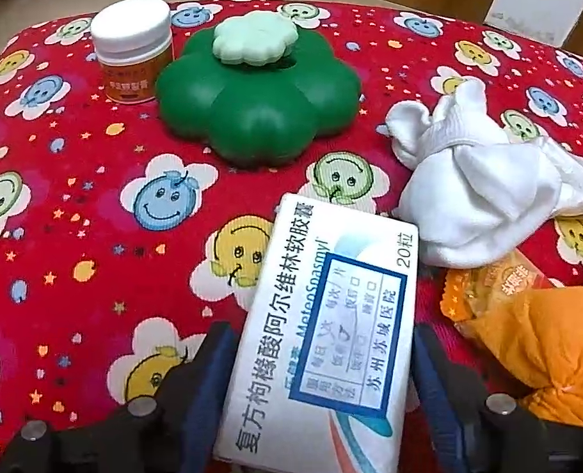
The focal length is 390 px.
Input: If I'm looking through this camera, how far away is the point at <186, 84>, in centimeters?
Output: About 15.6cm from the camera.
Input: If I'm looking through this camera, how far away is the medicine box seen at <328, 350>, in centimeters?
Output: About 10.4cm from the camera.
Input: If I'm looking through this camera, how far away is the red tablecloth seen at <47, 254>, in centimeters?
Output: About 13.3cm from the camera.
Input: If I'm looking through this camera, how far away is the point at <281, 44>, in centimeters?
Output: About 15.5cm from the camera.
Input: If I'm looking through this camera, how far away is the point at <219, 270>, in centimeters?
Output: About 13.8cm from the camera.
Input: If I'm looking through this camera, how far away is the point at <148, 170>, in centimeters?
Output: About 15.8cm from the camera.
